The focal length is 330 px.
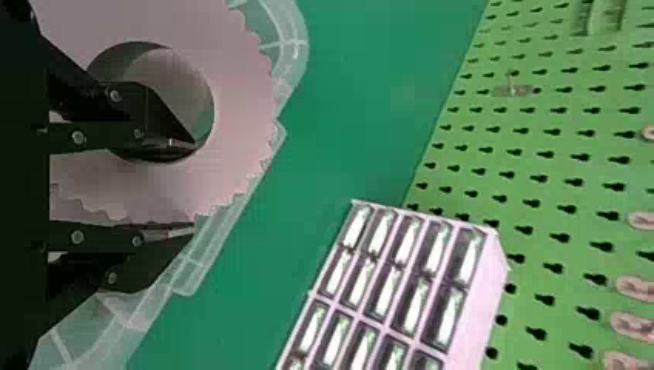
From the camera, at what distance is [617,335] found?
1.367 feet

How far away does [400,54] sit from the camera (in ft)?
1.97

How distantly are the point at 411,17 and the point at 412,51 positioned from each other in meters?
0.06

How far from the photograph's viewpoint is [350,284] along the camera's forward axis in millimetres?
476

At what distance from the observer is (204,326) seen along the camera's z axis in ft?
1.25

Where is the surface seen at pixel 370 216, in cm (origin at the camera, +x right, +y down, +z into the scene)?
(6.6, 4.4, 51.6)

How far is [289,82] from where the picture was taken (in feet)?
0.80

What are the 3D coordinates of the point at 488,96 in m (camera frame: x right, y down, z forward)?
(0.341, -0.196, 0.707)

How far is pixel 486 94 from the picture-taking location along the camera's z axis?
0.71m

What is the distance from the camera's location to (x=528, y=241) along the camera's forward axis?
0.52 metres

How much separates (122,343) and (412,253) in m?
0.35

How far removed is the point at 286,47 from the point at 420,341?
13.70 inches

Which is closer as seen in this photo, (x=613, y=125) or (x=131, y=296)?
(x=131, y=296)

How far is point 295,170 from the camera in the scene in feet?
1.49

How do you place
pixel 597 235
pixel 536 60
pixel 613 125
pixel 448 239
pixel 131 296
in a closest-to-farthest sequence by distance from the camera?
pixel 131 296 → pixel 448 239 → pixel 597 235 → pixel 613 125 → pixel 536 60

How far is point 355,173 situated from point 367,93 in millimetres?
133

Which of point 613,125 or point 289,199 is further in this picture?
point 613,125

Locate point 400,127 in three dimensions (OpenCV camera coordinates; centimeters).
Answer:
(13.6, -11.6, 63.3)

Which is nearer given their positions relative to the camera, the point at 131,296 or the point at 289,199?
the point at 131,296

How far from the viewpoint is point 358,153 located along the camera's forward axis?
21.66 inches

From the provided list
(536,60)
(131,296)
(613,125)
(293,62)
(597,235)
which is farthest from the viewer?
(536,60)

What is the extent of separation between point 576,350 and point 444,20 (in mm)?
640

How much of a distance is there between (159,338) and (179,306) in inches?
1.41
